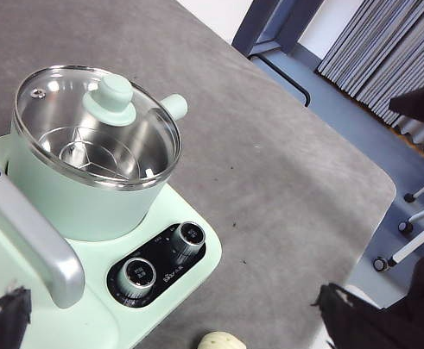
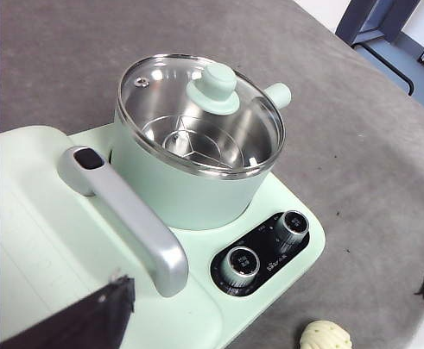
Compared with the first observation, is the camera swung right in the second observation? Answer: No.
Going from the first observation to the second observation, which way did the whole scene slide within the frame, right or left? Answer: Right.
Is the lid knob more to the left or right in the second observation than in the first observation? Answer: Right.
